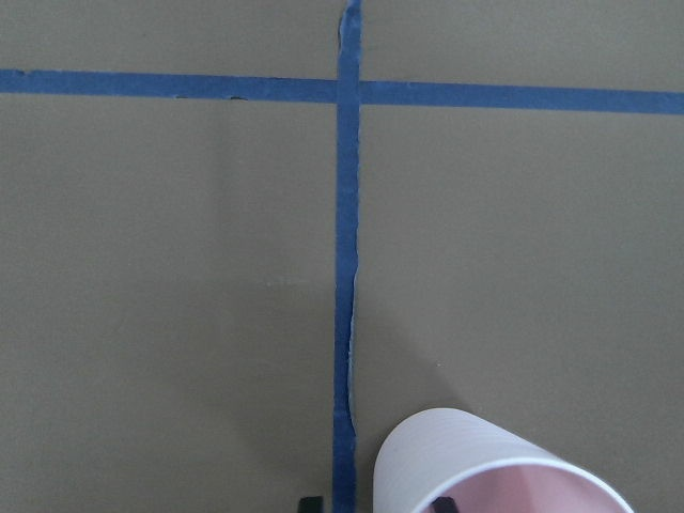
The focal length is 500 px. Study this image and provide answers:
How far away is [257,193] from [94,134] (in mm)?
71

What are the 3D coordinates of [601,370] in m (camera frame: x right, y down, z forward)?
(0.113, 0.048, 0.216)

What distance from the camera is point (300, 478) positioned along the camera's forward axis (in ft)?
0.685

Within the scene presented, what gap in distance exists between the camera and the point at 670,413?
0.714 ft

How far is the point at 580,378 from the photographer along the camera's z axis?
0.216m

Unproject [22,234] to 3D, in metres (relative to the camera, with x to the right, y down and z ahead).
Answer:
(-0.131, -0.010, 0.204)

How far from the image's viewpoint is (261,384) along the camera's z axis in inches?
8.19

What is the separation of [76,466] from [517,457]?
17.3 cm

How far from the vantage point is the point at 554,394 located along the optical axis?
0.215 meters

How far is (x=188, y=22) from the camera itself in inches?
8.20

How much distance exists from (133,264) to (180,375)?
1.97 inches

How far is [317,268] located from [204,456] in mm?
91

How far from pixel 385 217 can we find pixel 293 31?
8.8 centimetres

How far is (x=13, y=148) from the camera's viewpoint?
204 millimetres

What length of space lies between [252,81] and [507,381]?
0.167 metres

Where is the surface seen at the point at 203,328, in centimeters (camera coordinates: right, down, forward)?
(-5.8, 2.9, 20.7)

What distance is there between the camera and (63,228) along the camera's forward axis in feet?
0.671

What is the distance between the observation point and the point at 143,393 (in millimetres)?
206
